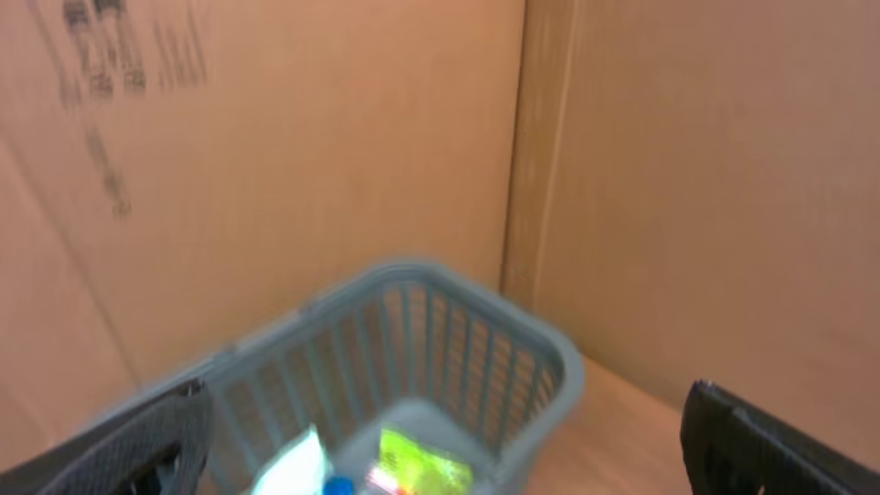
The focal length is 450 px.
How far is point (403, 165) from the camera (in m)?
0.626
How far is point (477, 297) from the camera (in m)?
0.523
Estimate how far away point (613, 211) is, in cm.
69.1
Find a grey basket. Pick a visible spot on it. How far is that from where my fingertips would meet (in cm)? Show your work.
Where the fingertips would meet: at (437, 406), depth ~ 9.5 cm
Grey basket: at (410, 355), depth ~ 64.6 cm
Ahead = object depth - fingertip depth = 64.6 - 9.5 = 55.1 cm
Right of the fingertips ~ -4.4 cm
Down from the fingertips ~ 12.0 cm
Total distance = sqrt(ahead**2 + right**2 + down**2) = sqrt(55.1**2 + (-4.4)**2 + 12.0**2) = 56.6 cm
